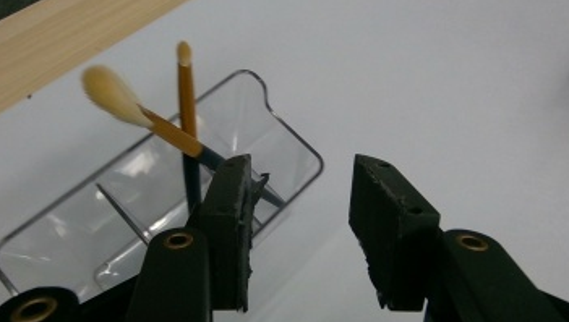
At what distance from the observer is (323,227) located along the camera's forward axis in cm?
24.5

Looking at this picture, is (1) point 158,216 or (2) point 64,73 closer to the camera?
(1) point 158,216

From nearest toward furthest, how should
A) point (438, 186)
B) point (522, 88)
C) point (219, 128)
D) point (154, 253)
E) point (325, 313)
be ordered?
1. point (154, 253)
2. point (219, 128)
3. point (325, 313)
4. point (438, 186)
5. point (522, 88)

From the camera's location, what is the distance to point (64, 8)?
11.90 inches

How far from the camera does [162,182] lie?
239mm

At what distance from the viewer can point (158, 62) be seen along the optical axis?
0.27 meters

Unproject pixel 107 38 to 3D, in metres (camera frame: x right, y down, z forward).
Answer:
(-0.154, -0.108, 0.299)

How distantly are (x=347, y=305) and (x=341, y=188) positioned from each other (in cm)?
7.9

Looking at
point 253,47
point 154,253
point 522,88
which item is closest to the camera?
point 154,253

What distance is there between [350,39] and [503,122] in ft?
0.49

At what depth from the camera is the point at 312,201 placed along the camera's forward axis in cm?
25.1

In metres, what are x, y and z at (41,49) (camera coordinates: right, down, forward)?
(-0.204, -0.094, 0.284)

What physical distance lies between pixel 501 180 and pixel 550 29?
0.19 metres

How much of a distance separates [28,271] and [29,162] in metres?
0.12

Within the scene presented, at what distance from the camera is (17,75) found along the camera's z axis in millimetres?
273

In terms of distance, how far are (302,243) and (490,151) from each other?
0.582 feet

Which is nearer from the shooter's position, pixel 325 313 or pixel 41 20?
pixel 325 313

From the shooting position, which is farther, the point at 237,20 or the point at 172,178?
the point at 237,20

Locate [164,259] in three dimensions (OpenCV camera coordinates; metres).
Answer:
(-0.022, 0.018, 0.064)

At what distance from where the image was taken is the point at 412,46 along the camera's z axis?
322 mm

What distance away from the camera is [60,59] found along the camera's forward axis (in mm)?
284

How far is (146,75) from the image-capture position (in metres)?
0.27

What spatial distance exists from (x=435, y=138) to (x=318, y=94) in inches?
3.97
